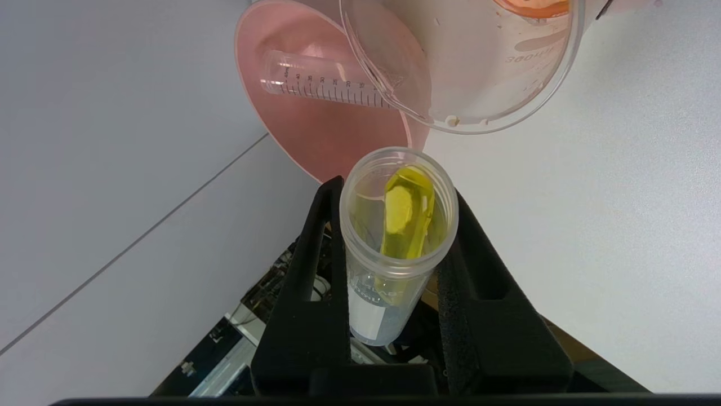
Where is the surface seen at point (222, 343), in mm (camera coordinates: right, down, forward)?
(-992, 1051, 2664)

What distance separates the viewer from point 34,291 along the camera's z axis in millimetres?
307

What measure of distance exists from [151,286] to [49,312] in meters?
0.114

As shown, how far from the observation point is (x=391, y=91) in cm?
15.6

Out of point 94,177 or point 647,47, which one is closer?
point 647,47

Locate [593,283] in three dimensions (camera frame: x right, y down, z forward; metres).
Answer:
(0.197, 0.069, 0.300)

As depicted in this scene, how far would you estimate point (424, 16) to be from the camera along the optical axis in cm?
23.4

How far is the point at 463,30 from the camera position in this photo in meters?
0.223

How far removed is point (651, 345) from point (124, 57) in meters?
0.477

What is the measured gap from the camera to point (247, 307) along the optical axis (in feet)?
8.132

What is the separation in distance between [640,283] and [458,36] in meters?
0.227

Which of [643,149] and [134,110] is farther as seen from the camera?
[134,110]

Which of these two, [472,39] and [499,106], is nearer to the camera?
[499,106]

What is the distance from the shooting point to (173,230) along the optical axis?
1.369 ft

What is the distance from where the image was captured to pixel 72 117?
9.80 inches

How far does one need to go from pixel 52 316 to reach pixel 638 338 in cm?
53.2

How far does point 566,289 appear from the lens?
327mm
